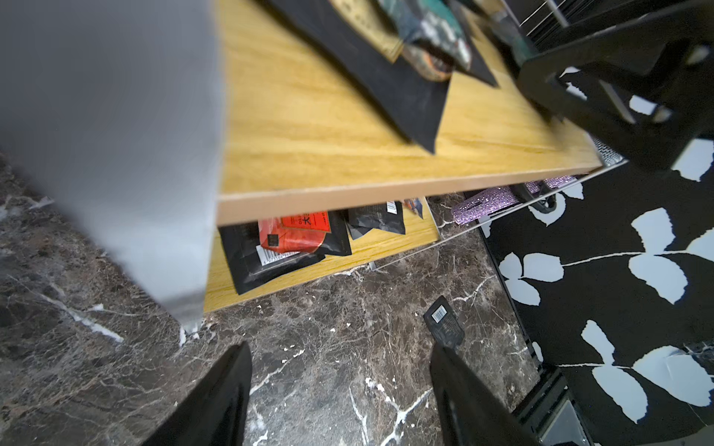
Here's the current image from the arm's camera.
the surface at (584,326) distance to camera (centimeters) = 59.9
the surface at (232,390) ↔ the surface at (588,313) distance (centimeters) = 81.0
nearer of the surface at (495,61) and the surface at (588,313) = surface at (495,61)
distance camera to the surface at (518,139) (centimeters) = 11.6
